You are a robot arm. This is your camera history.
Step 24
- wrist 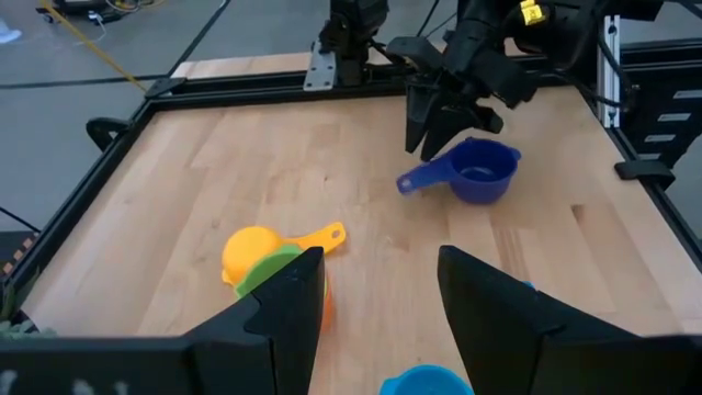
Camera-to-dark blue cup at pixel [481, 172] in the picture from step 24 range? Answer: 43.4 cm
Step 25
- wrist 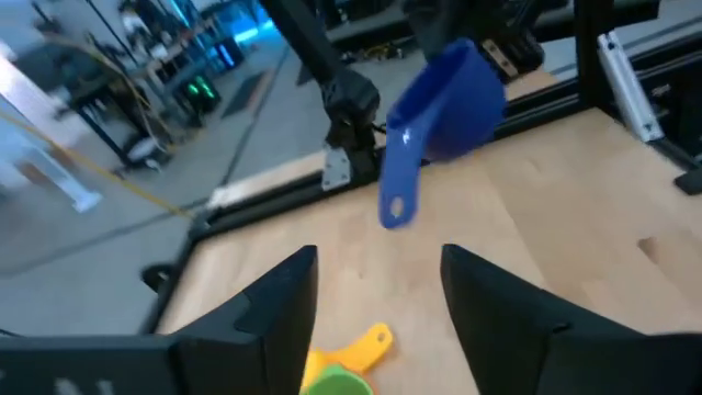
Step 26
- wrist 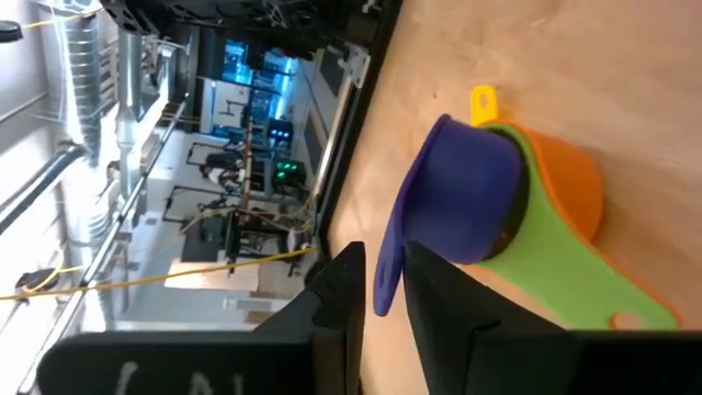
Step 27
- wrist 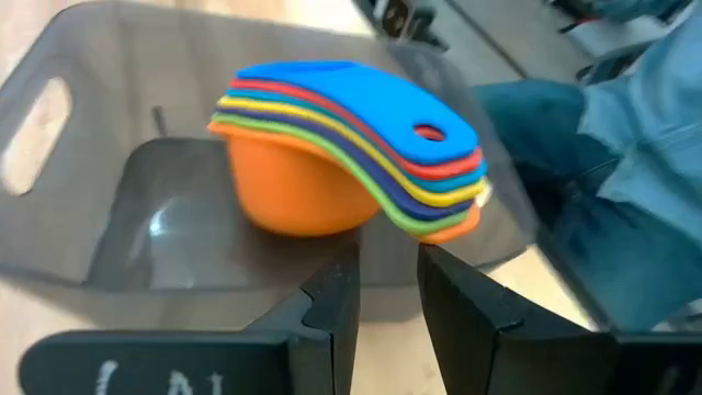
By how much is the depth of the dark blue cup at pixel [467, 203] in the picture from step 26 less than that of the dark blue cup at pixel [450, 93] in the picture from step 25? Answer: 5.7 cm
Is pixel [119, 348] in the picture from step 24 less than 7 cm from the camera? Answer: yes
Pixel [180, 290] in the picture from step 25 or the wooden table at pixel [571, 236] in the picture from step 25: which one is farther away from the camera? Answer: pixel [180, 290] in the picture from step 25
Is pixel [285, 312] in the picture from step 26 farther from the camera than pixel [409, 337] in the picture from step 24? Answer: no
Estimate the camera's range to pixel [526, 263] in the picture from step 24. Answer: 36.7 cm
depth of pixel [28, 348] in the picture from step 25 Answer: 3.5 cm
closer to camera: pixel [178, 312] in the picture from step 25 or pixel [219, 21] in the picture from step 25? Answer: pixel [178, 312] in the picture from step 25
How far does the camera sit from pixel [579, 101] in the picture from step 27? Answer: 51.8 cm
